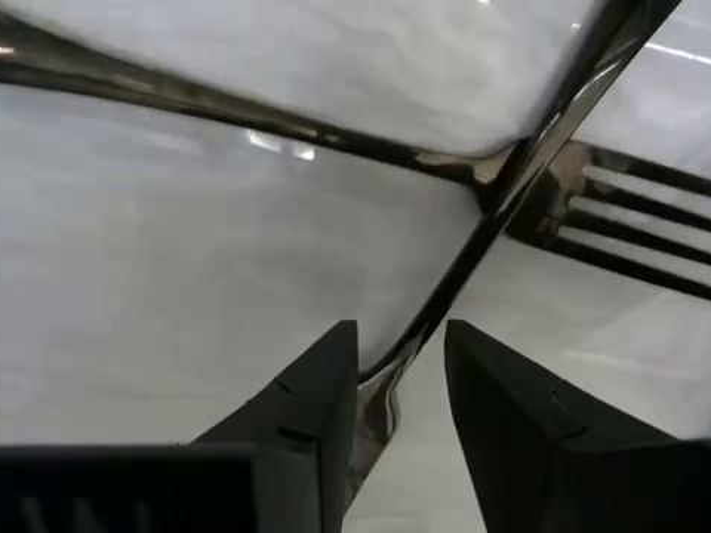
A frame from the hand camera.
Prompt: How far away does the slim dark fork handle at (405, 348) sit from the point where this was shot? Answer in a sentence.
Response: I'd estimate 4.7 inches.

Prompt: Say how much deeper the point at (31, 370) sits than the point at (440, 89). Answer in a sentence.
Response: The point at (31, 370) is farther by 1.1 inches.

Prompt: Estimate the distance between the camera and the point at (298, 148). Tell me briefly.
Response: About 4.1 inches from the camera.

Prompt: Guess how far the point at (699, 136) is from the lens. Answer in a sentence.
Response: Its depth is about 3.9 inches.

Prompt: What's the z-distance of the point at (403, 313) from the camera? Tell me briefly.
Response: Estimated at 4.5 inches.

